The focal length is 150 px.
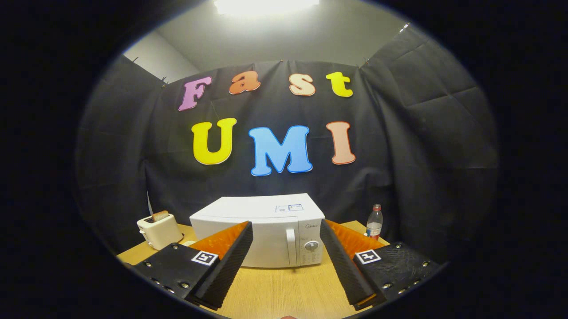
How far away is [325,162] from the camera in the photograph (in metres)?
0.812

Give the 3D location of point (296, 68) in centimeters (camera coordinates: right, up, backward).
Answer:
(6.1, 83.8, -85.9)

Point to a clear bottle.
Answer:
(374, 222)

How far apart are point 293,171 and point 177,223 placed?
2.866ft

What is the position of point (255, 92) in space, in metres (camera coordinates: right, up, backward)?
(-0.212, 0.550, -0.826)

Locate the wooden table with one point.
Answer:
(284, 287)

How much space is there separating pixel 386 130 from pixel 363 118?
0.176 meters

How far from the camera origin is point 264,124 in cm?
80.9

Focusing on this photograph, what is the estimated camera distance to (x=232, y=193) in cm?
76.8

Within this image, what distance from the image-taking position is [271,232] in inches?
13.23

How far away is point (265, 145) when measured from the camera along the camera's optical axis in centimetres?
80.0

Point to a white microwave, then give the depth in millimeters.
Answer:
(260, 230), 335 millimeters

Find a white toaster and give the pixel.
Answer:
(159, 230)

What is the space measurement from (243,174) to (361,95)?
1008 mm

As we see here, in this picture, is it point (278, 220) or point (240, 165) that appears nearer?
point (278, 220)

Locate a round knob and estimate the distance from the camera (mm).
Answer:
[311,246], 335 mm

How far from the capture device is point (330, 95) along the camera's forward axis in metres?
0.851

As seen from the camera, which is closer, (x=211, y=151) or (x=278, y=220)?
(x=278, y=220)

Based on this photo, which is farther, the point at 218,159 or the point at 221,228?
the point at 218,159

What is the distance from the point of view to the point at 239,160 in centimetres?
78.6

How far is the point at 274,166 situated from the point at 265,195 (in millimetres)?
195

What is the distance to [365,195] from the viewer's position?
0.776 metres
